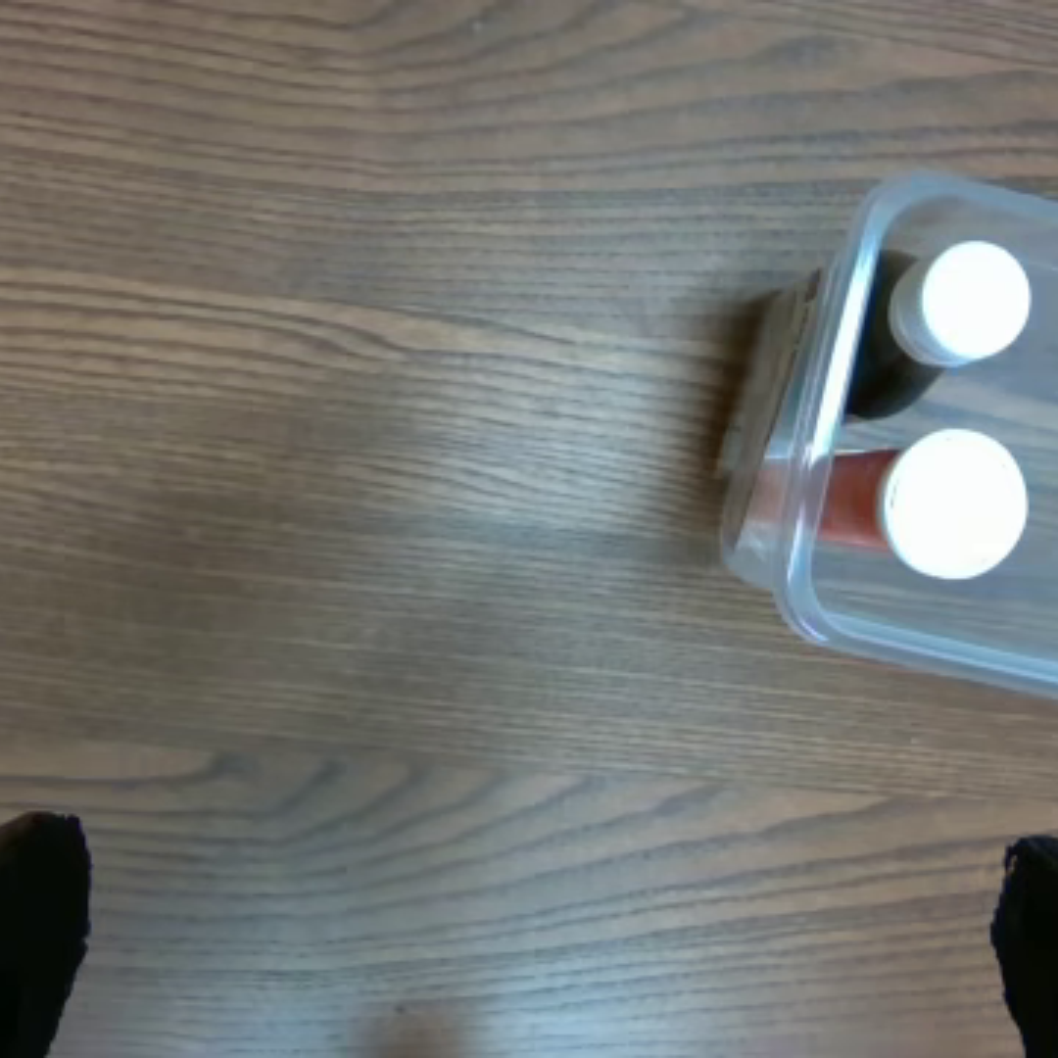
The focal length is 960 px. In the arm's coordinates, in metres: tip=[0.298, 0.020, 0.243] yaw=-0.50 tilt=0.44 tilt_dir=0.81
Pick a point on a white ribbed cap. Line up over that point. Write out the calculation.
White ribbed cap: pixel (962, 295)
Spot straight below the gripper: (451, 602)
Error right in the picture ≈ 0.123 m
Error up in the picture ≈ 0.089 m
Picture right, in the arm's axes = (cos(yaw), sin(yaw)) = (cos(-0.50), sin(-0.50)) = (0.878, -0.479)
Picture up, in the arm's axes = (-sin(yaw), cos(yaw)) = (0.479, 0.878)
Move = error right · picture right + error up · picture up = 0.123 · (0.878, -0.479) + 0.089 · (0.479, 0.878) = (0.151, 0.019) m
Target = tip + move = (0.298, 0.020) + (0.151, 0.019) = (0.449, 0.039) m
Length of the move = √(0.151² + 0.019²) = 0.152 m
Lined up to begin with (within 0.02 m)? 0.152 ≥ 0.02, so no
